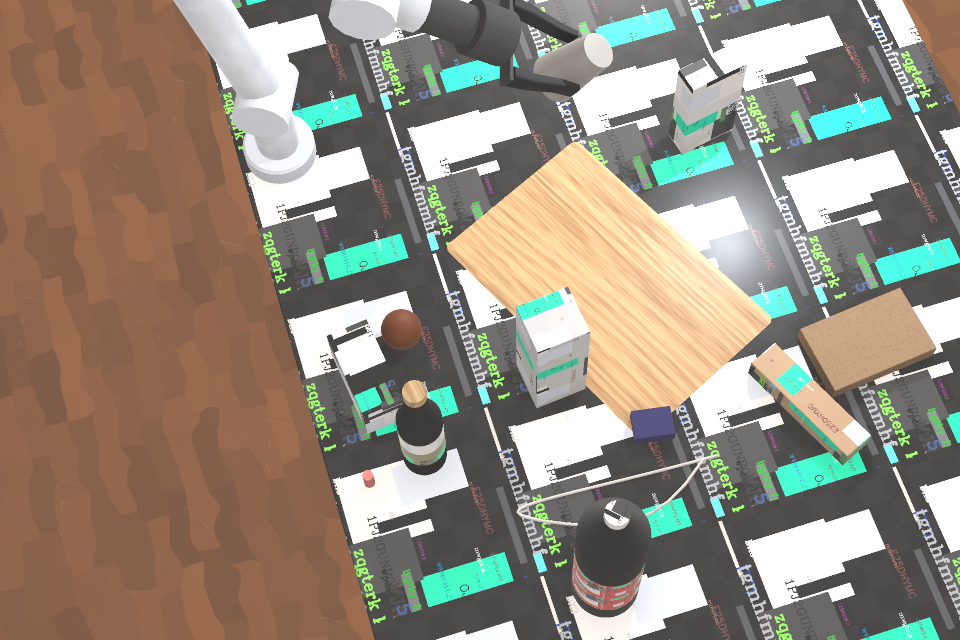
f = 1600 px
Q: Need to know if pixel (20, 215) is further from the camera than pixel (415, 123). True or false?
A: True.
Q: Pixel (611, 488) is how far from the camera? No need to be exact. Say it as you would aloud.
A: Seven feet.
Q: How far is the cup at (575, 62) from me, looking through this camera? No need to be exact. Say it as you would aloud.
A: Seven feet.
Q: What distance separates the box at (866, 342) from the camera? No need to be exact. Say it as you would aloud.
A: Seven feet.
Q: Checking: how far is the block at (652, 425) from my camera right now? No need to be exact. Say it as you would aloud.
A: Seven feet.
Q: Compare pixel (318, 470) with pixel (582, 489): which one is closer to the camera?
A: Pixel (582, 489).
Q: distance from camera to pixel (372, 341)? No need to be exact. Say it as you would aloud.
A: Seven feet.
